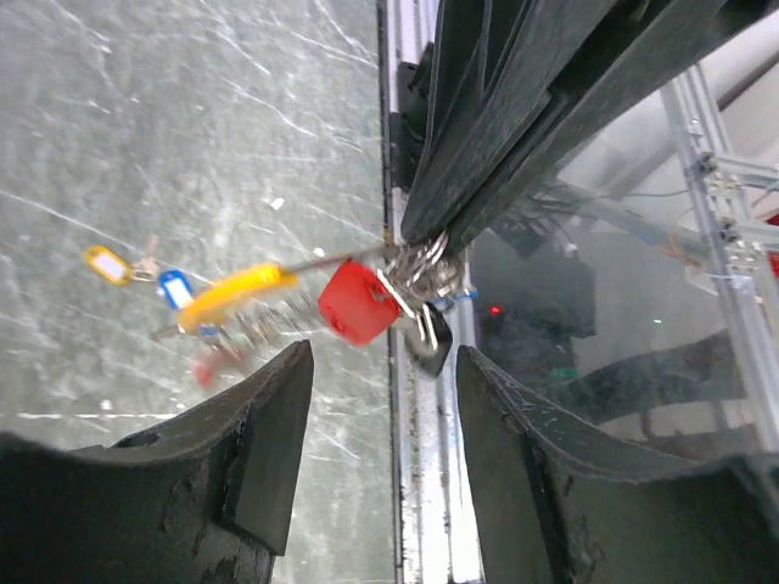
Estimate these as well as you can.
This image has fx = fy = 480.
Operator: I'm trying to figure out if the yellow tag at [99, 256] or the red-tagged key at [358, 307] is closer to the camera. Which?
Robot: red-tagged key
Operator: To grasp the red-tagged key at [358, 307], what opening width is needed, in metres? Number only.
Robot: 0.021
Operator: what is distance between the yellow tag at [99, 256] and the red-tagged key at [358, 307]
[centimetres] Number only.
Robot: 41.1
